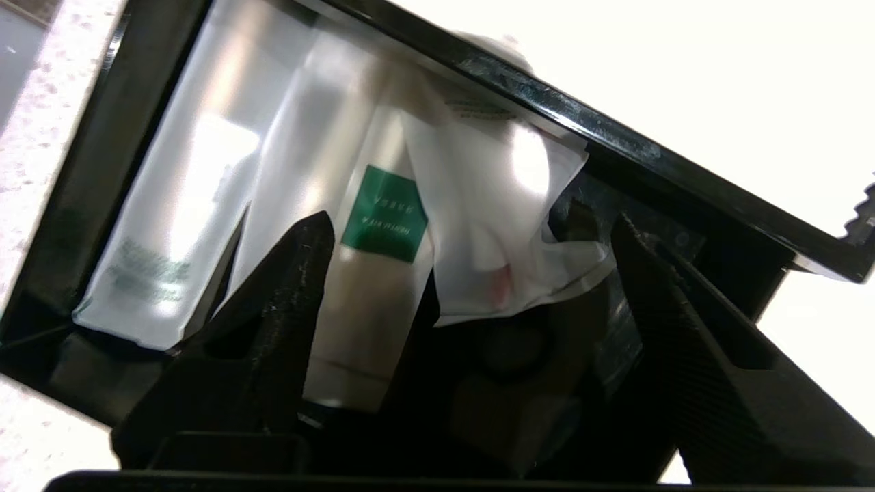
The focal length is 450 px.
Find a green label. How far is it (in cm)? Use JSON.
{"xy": [385, 214], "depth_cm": 15.0}
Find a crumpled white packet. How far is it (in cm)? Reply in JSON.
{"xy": [492, 199], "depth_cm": 14.0}
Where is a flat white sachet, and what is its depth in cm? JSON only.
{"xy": [171, 205], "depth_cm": 15.1}
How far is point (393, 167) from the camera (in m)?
0.148
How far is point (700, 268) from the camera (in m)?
0.157
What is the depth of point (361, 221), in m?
0.150
